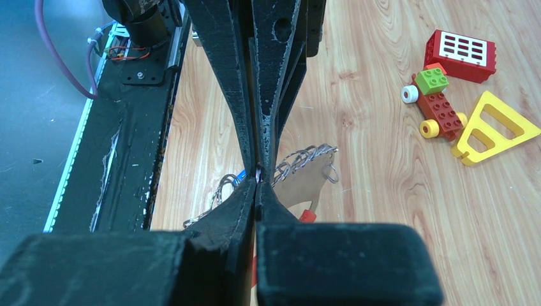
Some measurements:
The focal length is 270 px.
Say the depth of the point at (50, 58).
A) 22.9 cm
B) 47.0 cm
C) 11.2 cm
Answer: B
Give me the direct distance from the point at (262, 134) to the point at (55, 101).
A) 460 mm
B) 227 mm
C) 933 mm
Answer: A
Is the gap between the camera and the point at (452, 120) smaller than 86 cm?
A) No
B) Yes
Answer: B
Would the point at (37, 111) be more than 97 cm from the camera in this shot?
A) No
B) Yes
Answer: A
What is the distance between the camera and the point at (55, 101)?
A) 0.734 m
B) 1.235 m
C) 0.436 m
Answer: C
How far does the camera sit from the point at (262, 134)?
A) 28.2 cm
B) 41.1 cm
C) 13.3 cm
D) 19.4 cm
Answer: C
